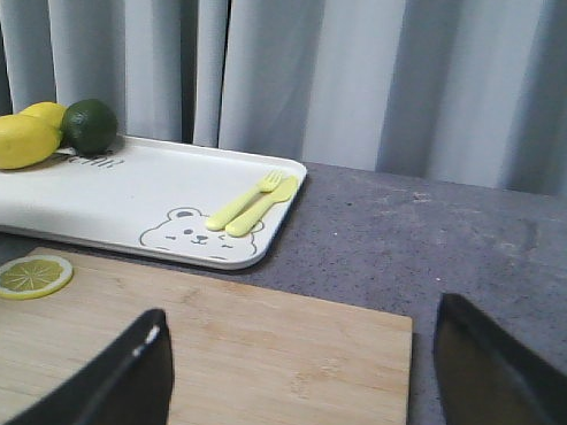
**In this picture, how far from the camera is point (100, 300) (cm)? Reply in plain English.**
The estimated depth of point (100, 300) from the camera is 44.0 cm.

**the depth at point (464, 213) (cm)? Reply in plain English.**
The camera is separated from point (464, 213) by 65.7 cm.

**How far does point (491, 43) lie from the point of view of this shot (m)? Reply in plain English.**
From the lens, point (491, 43) is about 0.685 m away.

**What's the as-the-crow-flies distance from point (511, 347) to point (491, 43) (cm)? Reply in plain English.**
distance from point (511, 347) to point (491, 43) is roughly 67.4 cm

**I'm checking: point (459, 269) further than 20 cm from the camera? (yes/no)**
Yes

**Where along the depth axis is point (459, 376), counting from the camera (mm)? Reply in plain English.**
The camera sees point (459, 376) at a depth of 100 mm.

